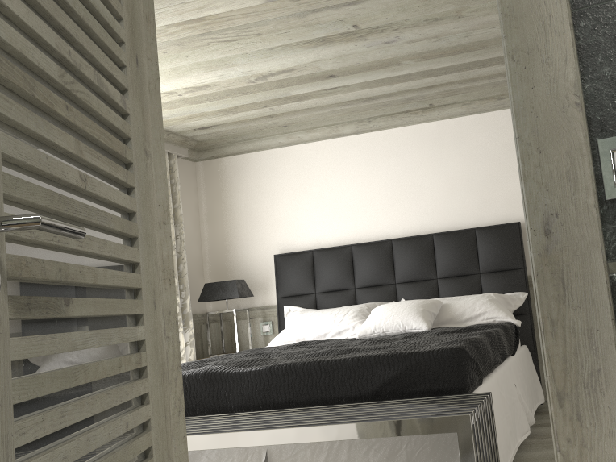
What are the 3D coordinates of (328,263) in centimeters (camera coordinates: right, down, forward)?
(20, 31, 675)

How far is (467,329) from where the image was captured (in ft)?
15.9

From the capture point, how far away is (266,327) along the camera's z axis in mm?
7068

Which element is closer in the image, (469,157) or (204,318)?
(469,157)

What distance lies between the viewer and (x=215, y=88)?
5506 mm

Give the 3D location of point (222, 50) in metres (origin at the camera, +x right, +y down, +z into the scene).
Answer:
(-0.55, -1.18, 4.74)

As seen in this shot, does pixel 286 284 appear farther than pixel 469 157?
Yes

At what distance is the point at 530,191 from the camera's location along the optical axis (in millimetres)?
1470

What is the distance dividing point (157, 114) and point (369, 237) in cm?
464

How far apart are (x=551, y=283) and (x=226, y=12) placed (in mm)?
3193

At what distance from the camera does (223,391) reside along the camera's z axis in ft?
13.0

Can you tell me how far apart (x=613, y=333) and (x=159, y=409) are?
119 cm

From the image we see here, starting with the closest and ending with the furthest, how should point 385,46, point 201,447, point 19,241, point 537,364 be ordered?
point 19,241, point 201,447, point 385,46, point 537,364

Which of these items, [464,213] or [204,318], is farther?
[204,318]

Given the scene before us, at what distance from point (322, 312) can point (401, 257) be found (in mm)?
880

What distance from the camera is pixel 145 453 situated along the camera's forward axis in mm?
1867

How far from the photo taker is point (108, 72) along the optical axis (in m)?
1.83

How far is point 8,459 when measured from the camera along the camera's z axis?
1143mm

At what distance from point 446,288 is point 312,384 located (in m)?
2.80

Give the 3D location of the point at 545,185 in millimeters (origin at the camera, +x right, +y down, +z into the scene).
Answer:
(506, -97, 1451)

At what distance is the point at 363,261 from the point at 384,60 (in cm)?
216

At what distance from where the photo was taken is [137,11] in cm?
214

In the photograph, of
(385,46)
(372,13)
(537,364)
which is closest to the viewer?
(372,13)
